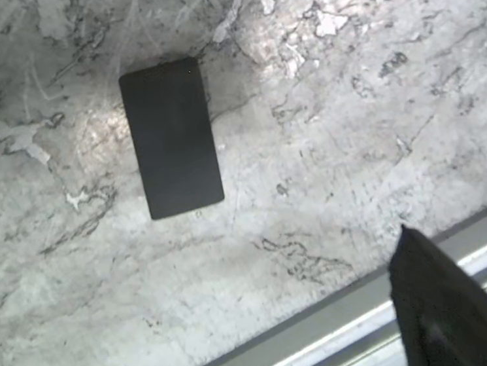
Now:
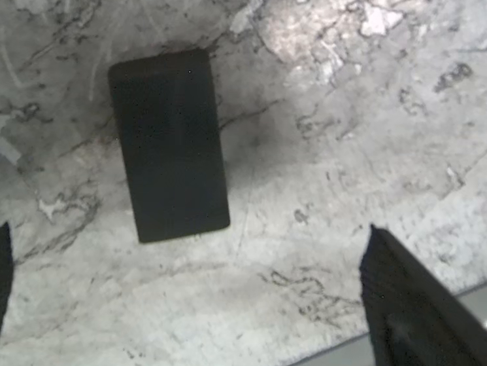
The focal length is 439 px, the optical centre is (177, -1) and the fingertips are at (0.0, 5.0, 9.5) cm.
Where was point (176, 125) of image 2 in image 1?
[175, 121]
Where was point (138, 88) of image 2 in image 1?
[142, 93]
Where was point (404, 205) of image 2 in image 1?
[366, 172]
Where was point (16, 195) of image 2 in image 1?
[47, 191]
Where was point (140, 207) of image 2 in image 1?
[149, 193]
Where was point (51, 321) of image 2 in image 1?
[81, 299]
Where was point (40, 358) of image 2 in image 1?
[72, 333]
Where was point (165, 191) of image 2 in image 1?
[169, 178]
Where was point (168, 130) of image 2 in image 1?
[169, 126]
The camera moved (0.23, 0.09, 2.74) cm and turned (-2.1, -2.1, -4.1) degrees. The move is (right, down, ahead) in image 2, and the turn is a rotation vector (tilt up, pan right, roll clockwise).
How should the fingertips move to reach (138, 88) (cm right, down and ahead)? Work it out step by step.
Match in image 1: (142, 93)
Lens distortion: small, but non-square pixels can throw off triangulation
Depth by eye ≈ 10.1 cm
Right of the camera = (x - centre x) × depth / focal length = (138 - 177) × 10.1 / 439 = -0.9 cm
Down from the camera = (y - centre y) × depth / focal length = (88 - (-1)) × 10.1 / 439 = 2.0 cm
From the fingertips = (right, down, depth) - fingertips = (-0.9, 2.0, 10.1) - (0.0, 5.0, 9.5) = (-0.9, -3.0, 0.6) cm
Would closing now pinch that exact spot? no
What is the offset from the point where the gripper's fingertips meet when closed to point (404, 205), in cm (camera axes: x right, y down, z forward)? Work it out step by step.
Match in image 1: (366, 172)
Lens distortion: small
Corrected for the turn = (366, 172) rotated by (2.1, 2.1, 4.1) degrees = (370, 170)
Parallax in y = 170 - 205 = -35 px
Pixels from centre = 170 - (-1) = 171 px
Depth = (focal length × move down - pixels from centre × move ahead) / parallax = (439 × 0.09 - 171 × 2.74) / (-35) = (39.51 - 468.54) / (-35) = -429.03 / (-35) = 12.3 cm
Right of the camera ≈ 6.4 cm
Down from the camera ≈ 5.4 cm
From the fingertips = (right, down, depth) - fingertips = (6.4, 5.4, 12.3) - (0.0, 5.0, 9.5) = (6.4, 0.4, 2.8) cm
Would closing now pinch that exact spot? no
